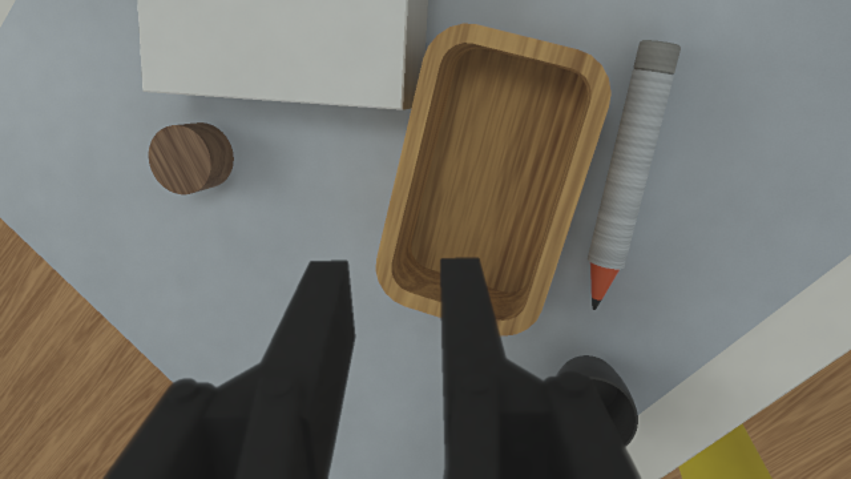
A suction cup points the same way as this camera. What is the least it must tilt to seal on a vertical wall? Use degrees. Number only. 71
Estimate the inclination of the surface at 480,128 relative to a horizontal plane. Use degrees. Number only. 0
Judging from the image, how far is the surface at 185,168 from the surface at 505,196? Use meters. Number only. 0.174
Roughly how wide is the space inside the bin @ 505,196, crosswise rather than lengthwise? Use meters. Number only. 0.066
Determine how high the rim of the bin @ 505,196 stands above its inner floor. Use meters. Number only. 0.041
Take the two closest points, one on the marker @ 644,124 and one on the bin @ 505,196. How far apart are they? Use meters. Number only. 0.010
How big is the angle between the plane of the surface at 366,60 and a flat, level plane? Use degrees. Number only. 0
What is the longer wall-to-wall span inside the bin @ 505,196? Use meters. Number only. 0.118
